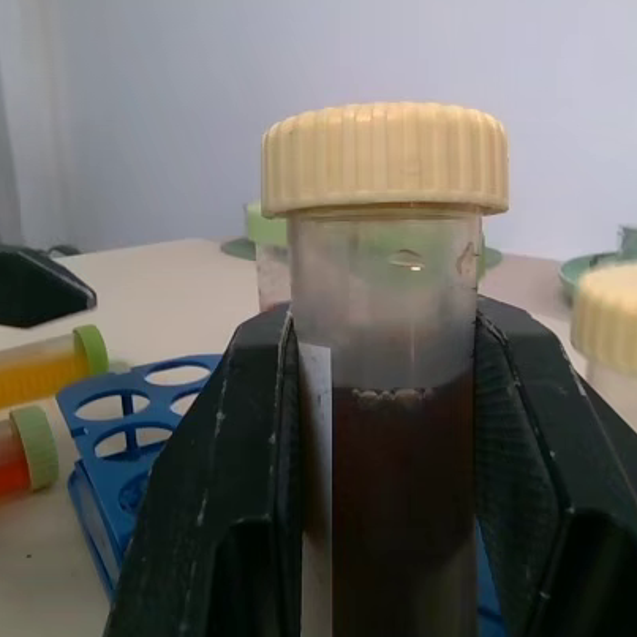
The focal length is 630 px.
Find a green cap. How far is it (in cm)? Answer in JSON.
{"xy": [30, 421], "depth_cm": 24.7}
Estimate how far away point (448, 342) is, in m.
0.08
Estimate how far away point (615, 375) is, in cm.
10.9
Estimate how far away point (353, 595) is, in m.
0.08
